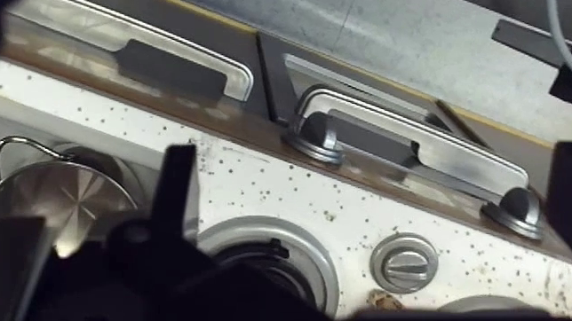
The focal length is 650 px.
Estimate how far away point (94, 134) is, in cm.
49.4
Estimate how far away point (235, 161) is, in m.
0.508
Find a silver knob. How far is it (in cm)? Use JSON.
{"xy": [405, 257], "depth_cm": 52.6}
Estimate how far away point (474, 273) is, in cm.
53.8
